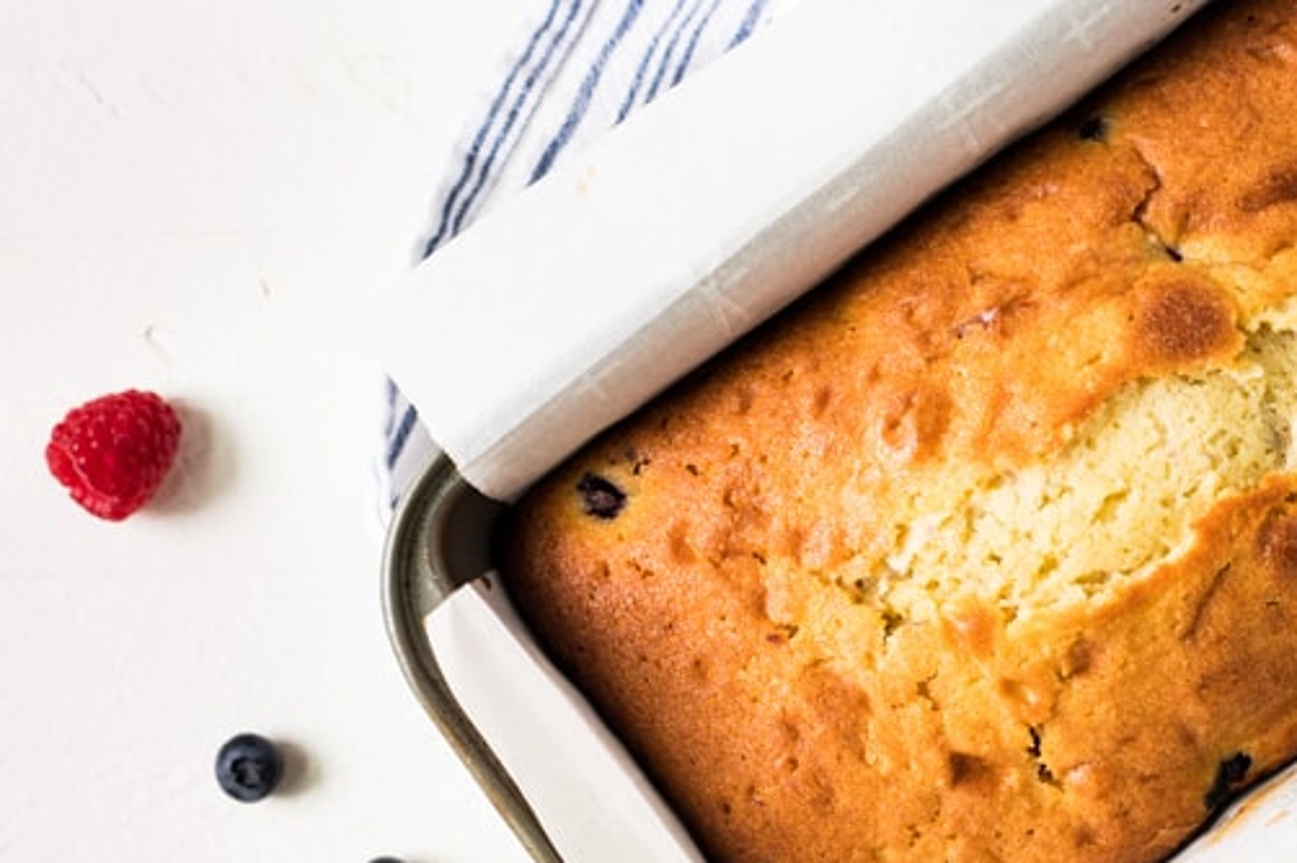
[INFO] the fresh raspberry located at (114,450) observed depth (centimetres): 47.2
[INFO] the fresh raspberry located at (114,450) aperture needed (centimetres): 2.0
